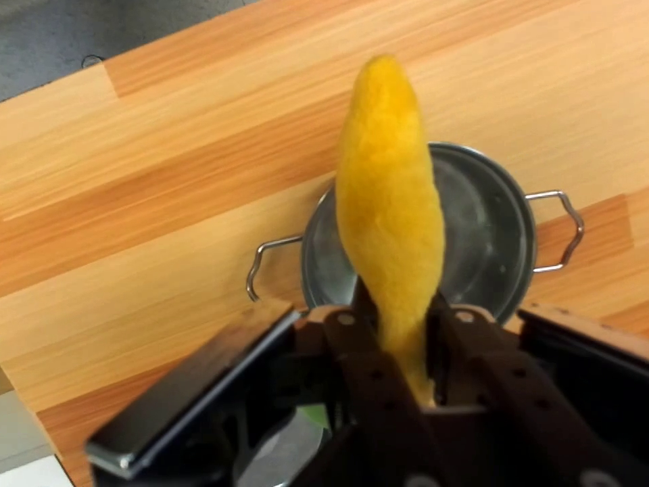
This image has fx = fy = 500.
Estimate how far from the lens the orange-yellow carrot at pixel 391,197 is. 14.0 cm
Tell me how far into the scene the shiny silver pot at pixel 512,244 sits, measured from the camera. 21.6 cm
Give me the depth of the spot at pixel 30,230. 23.1 cm
